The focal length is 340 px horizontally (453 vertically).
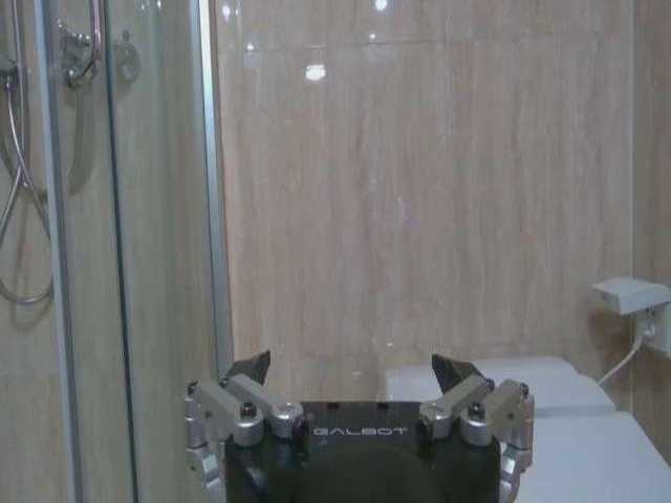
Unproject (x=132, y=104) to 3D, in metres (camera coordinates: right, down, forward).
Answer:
(-0.334, -0.183, 0.545)

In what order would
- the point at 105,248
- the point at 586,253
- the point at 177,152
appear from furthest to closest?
the point at 586,253
the point at 177,152
the point at 105,248

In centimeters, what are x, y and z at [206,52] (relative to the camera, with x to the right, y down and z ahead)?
(-33.1, -37.8, 84.1)

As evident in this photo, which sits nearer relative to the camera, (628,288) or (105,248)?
(105,248)

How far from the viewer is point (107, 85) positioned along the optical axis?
49.1 cm

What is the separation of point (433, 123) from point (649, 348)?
2.158ft

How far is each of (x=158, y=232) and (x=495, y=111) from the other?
81.1 cm

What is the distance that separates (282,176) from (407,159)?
1.066ft

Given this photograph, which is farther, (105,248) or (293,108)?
(293,108)

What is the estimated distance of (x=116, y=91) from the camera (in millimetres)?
507

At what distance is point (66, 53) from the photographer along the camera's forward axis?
448 millimetres

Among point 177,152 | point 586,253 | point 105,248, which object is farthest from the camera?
point 586,253

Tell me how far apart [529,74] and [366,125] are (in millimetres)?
426

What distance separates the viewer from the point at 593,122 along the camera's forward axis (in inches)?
33.40

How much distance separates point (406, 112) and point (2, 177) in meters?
1.041

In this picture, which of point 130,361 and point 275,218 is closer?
point 130,361

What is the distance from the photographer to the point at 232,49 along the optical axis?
0.895 m

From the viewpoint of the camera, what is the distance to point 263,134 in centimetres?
88.8

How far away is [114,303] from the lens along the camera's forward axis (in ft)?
1.624

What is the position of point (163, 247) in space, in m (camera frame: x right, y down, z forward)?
(-0.335, -0.011, 0.644)

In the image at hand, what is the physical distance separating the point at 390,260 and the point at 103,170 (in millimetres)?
619

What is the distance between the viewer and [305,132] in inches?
34.89

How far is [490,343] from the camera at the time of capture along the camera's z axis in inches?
33.86
